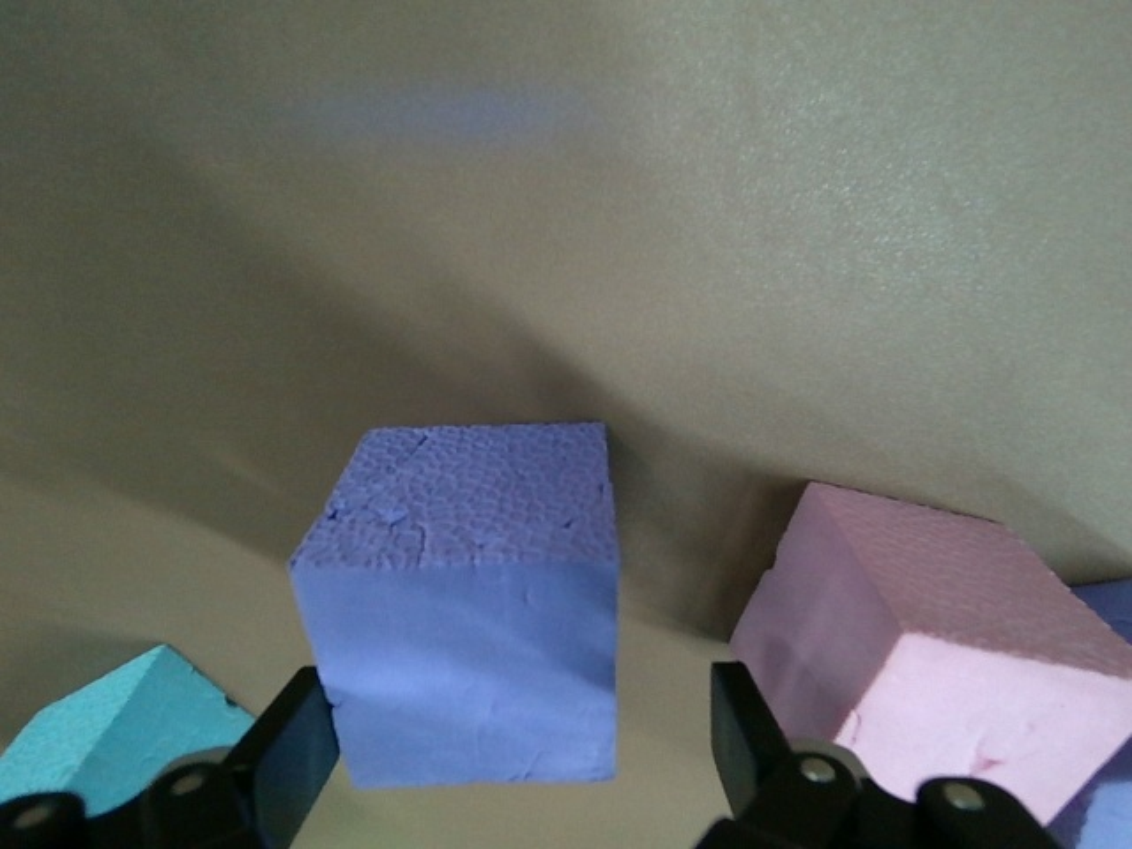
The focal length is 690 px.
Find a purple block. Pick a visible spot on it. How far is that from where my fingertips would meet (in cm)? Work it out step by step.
Where the fingertips would meet: at (525, 676), depth ≈ 16.4 cm
Purple block: at (464, 602), depth ≈ 12.6 cm
Ahead = object depth − fingertip depth = 12.6 − 16.4 = -3.8 cm
Right of the fingertips ≈ -0.9 cm
Down from the fingertips ≈ -2.7 cm
Distance = √(ahead² + right² + down²) = √((-3.8)² + (-0.9)² + (-2.7)²) = 4.7 cm
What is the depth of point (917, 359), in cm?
16.8
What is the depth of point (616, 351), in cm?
16.6
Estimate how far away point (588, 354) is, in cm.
16.6
